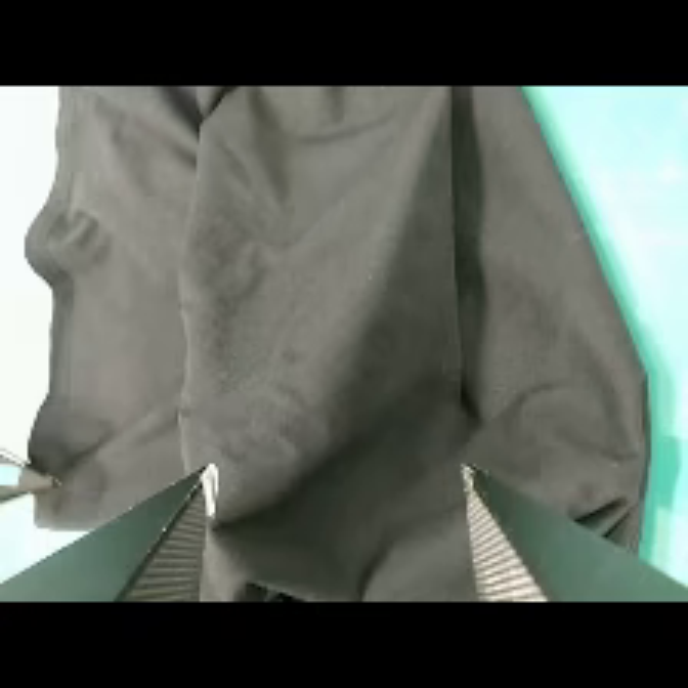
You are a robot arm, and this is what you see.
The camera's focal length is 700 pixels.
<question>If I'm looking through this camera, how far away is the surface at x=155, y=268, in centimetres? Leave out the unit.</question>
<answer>48.2</answer>
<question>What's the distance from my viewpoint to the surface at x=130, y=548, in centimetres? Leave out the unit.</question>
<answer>12.1</answer>
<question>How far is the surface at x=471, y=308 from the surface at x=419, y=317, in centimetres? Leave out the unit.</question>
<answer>2.7</answer>
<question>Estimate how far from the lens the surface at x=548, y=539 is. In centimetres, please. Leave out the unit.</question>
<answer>12.1</answer>
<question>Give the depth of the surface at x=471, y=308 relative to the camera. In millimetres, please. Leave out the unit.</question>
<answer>348</answer>
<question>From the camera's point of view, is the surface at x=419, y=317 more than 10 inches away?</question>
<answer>yes</answer>
